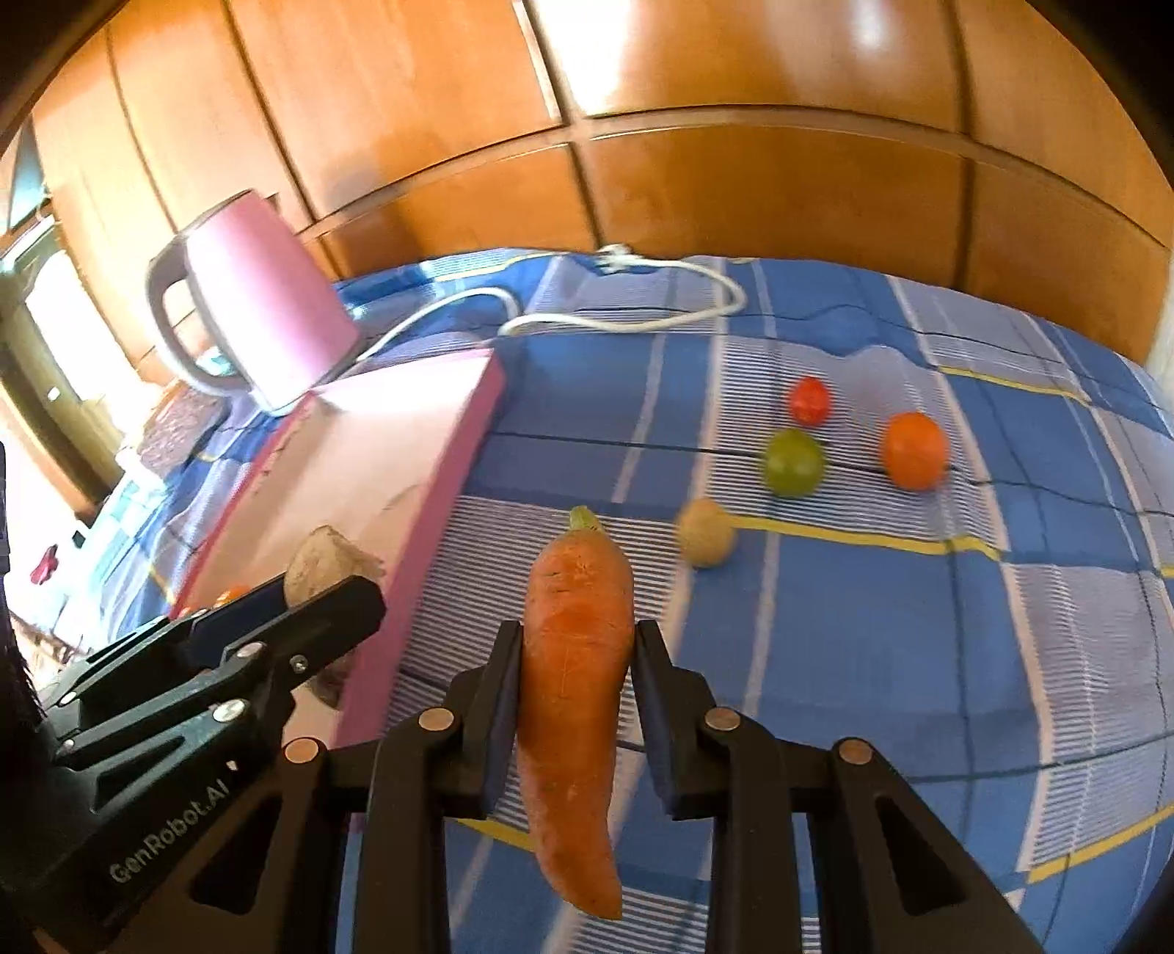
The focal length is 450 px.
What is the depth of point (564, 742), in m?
0.093
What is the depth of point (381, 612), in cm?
12.7
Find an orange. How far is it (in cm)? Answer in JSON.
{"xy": [915, 448], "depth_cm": 17.0}
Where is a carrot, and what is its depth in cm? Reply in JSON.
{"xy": [580, 617], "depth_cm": 10.5}
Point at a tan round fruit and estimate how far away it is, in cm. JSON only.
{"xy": [706, 534], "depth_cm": 18.3}
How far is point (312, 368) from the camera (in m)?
0.384
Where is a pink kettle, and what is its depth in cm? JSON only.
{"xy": [266, 306], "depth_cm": 32.5}
